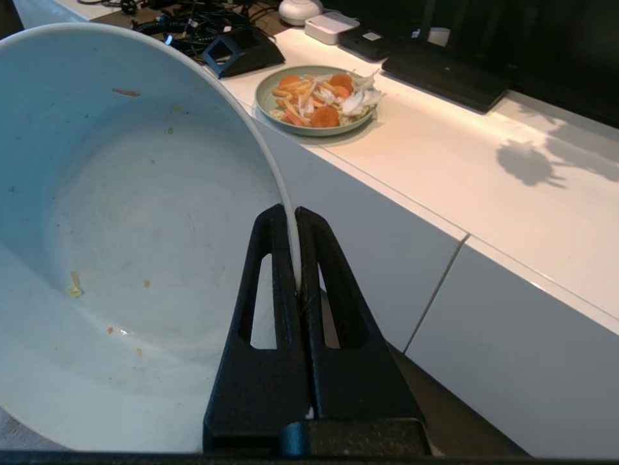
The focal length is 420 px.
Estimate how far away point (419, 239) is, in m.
0.54
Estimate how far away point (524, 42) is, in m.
0.67
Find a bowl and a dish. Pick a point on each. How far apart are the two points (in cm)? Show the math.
Bowl: at (265, 101), depth: about 67.9 cm
Dish: at (317, 101), depth: about 65.5 cm
Difference in the image plane: about 8.1 cm
Depth difference = 67.9 - 65.5 = 2.4 cm
Total distance = sqrt(difference in the image plane^2 + depth difference^2) = sqrt(8.1^2 + 2.4^2) = 8.4 cm
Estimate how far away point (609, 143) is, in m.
0.62
